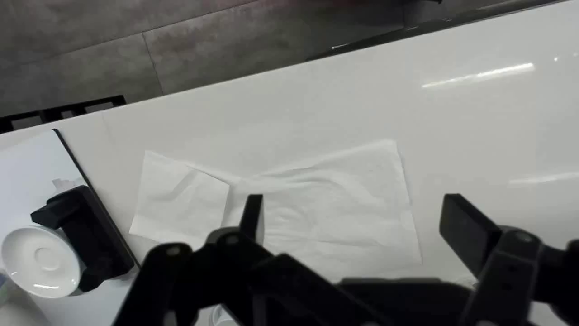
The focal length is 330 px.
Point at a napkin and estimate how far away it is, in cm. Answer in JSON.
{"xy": [181, 199], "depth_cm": 44.4}
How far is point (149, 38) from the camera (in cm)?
129.5
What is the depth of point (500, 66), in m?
0.352
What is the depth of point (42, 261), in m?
0.489
